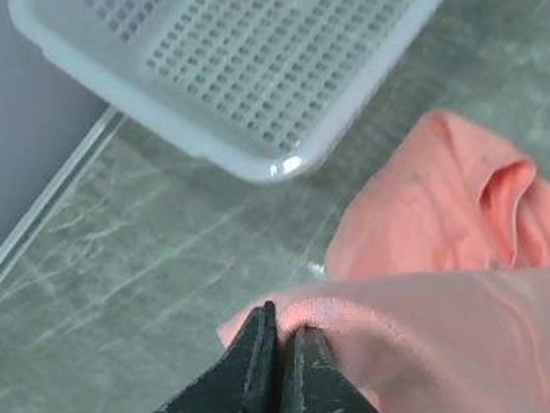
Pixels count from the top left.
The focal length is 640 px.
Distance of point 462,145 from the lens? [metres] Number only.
0.41
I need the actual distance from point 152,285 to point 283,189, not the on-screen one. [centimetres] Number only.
12
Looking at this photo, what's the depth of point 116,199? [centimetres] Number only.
51
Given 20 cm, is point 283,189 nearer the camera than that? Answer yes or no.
No
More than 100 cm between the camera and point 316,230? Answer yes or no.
No
